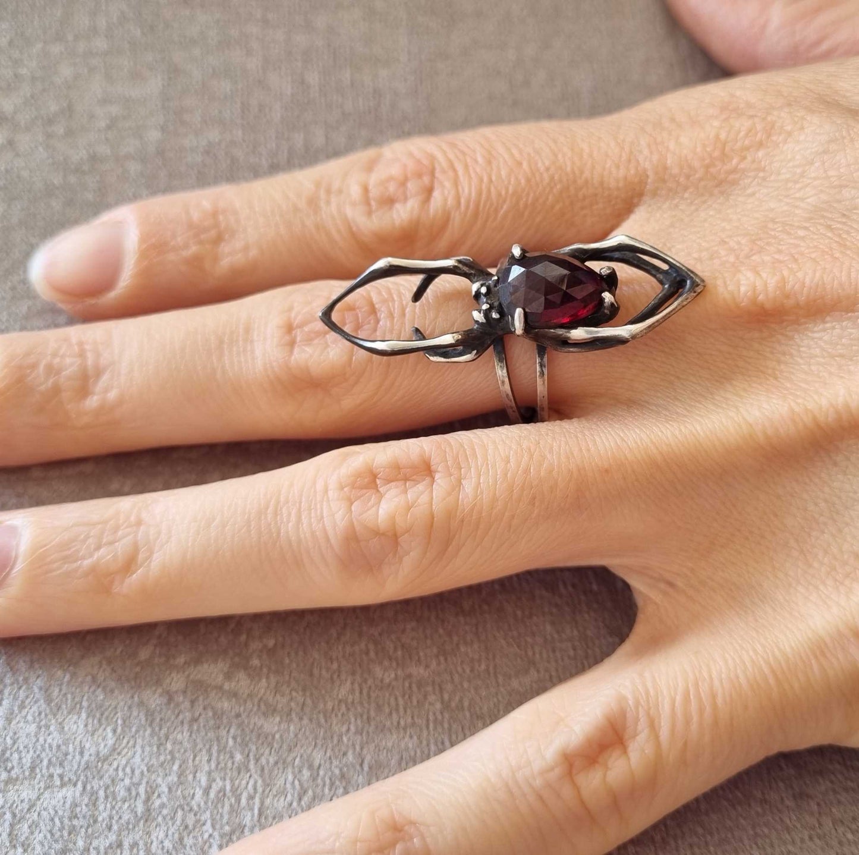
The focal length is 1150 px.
- wondering how long the silver ring at (x=536, y=307) is
Measure in cm. Reply in plain English.
- close to 4.5 cm
- the garnet gemstone at (x=549, y=289) how wide
Measure in cm. Reply in plain English.
- Looks like 0.9 cm.
- Not the length, the width: how wide is the silver ring at (x=536, y=307) in cm? Reply in plain English.
- My estimate is 2.0 cm.
- Find the depth of the garnet gemstone at (x=549, y=289). Measure in cm. Reply in plain English.
- I'd estimate 13.5 cm.
